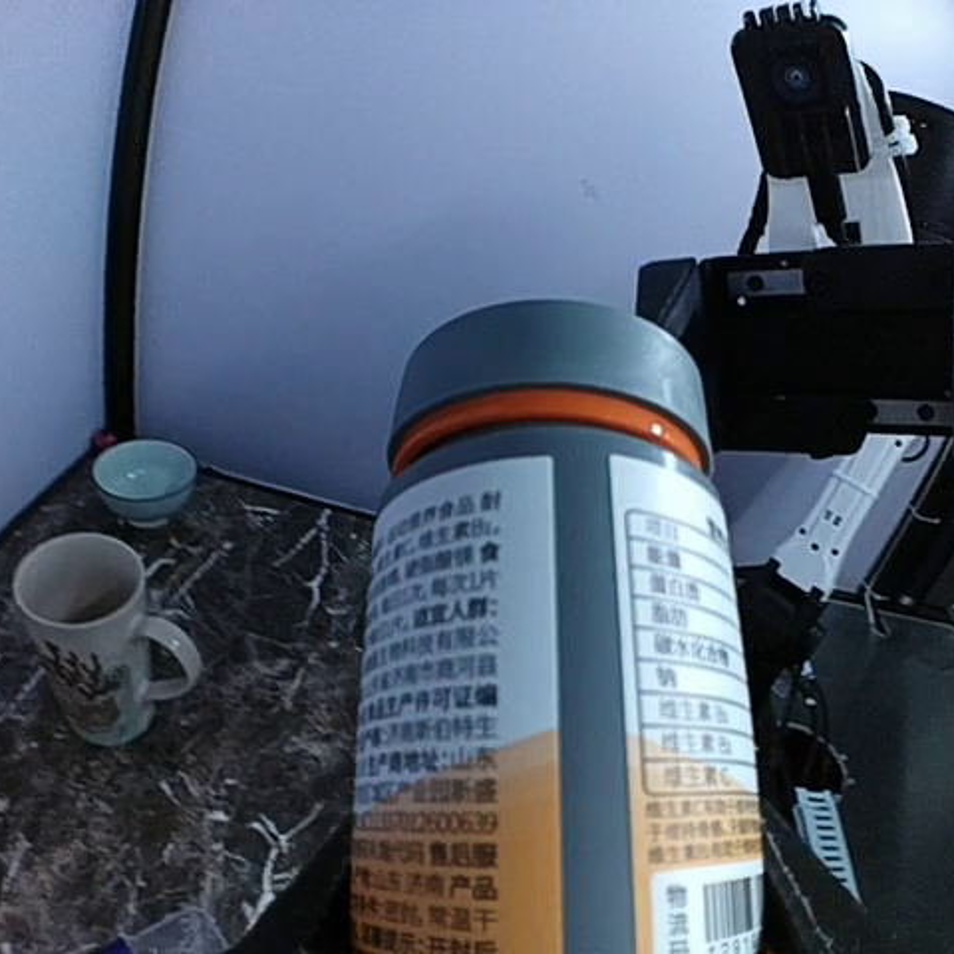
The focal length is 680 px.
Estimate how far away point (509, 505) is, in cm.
7.8
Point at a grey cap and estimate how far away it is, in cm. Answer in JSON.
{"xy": [511, 346], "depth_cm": 9.0}
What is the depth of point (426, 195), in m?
0.638
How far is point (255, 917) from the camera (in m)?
0.344
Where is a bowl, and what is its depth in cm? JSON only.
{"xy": [146, 477], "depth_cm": 63.1}
